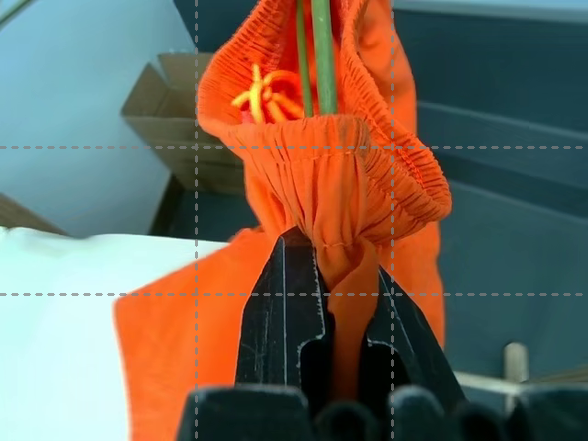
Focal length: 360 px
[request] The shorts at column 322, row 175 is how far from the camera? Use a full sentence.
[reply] The distance from the camera to the shorts at column 322, row 175 is 6.6cm.
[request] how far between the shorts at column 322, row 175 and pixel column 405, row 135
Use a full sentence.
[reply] Measured in 3D, the distance from the shorts at column 322, row 175 to pixel column 405, row 135 is 3.1cm.
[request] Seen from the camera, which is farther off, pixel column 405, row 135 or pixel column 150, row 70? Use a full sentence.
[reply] Comparing how far pixel column 405, row 135 and pixel column 150, row 70 are from the camera, the farther is pixel column 150, row 70.
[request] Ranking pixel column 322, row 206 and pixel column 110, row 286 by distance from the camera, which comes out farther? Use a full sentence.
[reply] Between pixel column 322, row 206 and pixel column 110, row 286, the one lying at greater depth is pixel column 110, row 286.
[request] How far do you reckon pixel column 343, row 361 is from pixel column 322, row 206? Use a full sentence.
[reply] Pixel column 343, row 361 and pixel column 322, row 206 sit about 2.8cm from each other.
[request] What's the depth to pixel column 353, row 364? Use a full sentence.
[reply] Pixel column 353, row 364 is at a depth of 6.2cm.
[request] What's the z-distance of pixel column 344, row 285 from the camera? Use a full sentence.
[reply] Pixel column 344, row 285 lies at roughly 6.3cm from the camera.
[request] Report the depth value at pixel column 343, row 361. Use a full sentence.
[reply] The z-distance from the camera to pixel column 343, row 361 is 6.2cm.
